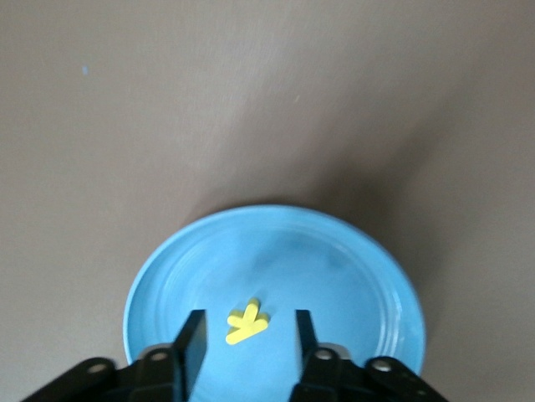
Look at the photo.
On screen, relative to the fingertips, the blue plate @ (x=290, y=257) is higher.
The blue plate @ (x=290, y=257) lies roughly 5.9 centimeters from the fingertips.
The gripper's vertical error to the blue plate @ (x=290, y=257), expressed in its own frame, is 2.4 centimeters up.
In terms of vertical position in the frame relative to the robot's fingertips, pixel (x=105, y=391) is further down.
